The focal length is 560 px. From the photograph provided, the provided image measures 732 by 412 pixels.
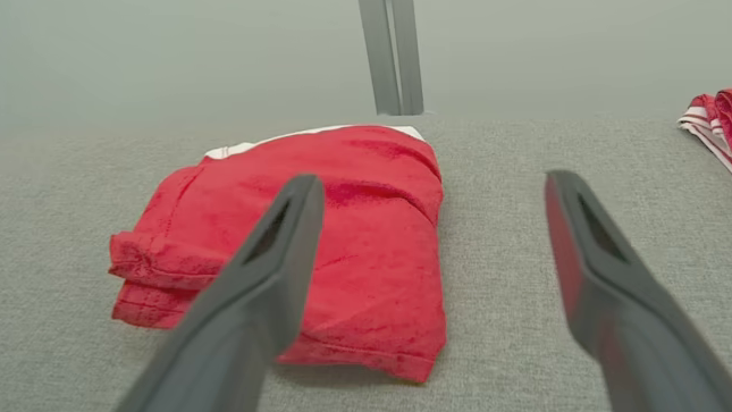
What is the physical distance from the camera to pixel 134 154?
0.528 metres

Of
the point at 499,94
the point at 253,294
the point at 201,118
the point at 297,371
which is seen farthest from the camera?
the point at 201,118

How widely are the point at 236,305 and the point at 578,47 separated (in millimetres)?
765

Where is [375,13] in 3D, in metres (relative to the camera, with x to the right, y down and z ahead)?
(0.013, -0.277, 0.785)

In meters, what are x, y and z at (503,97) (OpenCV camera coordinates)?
(0.203, -0.160, 0.808)

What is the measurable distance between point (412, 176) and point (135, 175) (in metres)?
0.264

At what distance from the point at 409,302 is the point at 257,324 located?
0.190 metres

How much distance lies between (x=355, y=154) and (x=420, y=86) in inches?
20.70

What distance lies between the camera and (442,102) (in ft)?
2.725

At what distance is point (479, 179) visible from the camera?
0.395 meters

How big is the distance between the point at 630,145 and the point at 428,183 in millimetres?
182

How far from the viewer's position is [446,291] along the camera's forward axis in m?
0.305

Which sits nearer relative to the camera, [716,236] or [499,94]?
[716,236]

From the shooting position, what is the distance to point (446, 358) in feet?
0.889

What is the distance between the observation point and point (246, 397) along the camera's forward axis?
7.6cm

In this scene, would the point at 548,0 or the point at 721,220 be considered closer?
the point at 721,220

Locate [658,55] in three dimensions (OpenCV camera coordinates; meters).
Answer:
(0.399, -0.204, 0.720)

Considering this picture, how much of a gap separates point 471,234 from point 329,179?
9.3 cm

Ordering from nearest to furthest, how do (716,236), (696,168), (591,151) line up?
(716,236), (696,168), (591,151)

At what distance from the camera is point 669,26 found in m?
0.696

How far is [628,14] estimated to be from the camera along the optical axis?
70.0cm

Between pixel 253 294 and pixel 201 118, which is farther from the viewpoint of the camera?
pixel 201 118

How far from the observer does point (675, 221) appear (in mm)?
324
